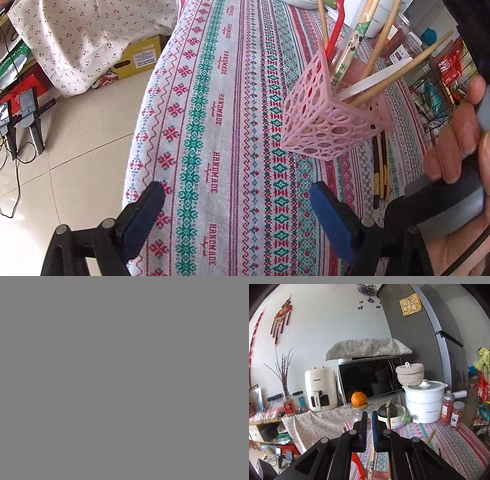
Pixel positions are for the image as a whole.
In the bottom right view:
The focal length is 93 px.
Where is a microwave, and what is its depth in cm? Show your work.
Pixel: (369, 380)
Endpoints: (365, 357), (374, 396)
Apparent size = √((374 - 365)² + (396 - 357)²) = 40 px
Actual size ≈ 25.9 cm
Distance from the camera = focal length · actual size / apparent size = 93 · 25.9 / 40 = 60.2 cm
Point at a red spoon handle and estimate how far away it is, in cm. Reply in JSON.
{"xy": [357, 464], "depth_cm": 13.1}
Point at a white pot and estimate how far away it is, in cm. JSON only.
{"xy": [424, 403], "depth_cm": 35.9}
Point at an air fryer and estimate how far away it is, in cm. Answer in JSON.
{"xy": [321, 388], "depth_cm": 54.4}
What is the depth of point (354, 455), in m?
0.14
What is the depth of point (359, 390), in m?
0.58
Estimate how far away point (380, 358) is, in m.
0.60
